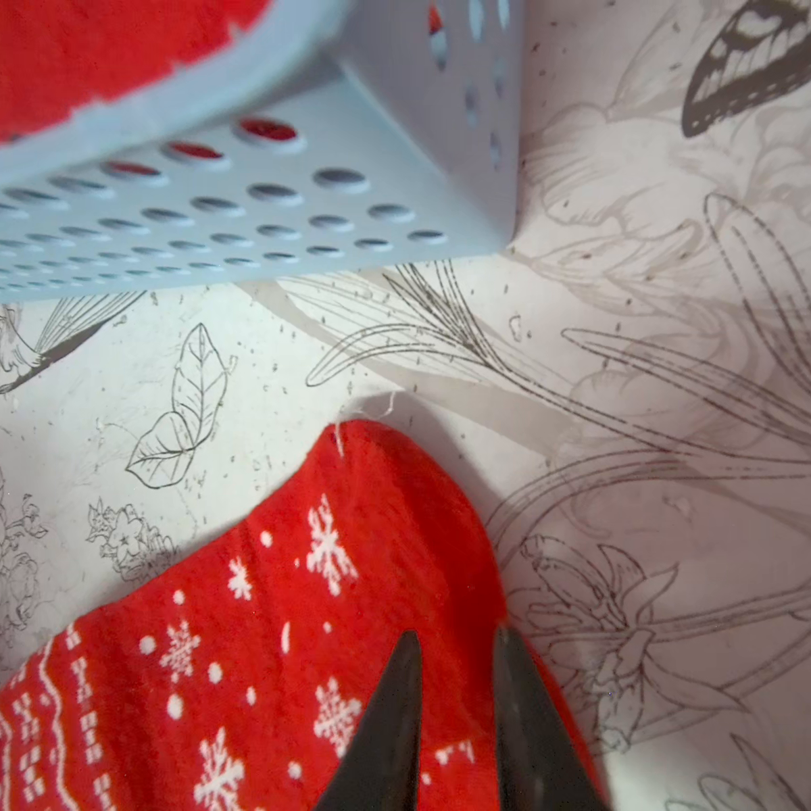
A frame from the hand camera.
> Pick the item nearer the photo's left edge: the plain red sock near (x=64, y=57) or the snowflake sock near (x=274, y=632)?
the plain red sock
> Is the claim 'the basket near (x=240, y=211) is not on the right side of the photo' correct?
yes
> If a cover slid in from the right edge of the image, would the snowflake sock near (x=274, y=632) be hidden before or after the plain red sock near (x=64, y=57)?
before
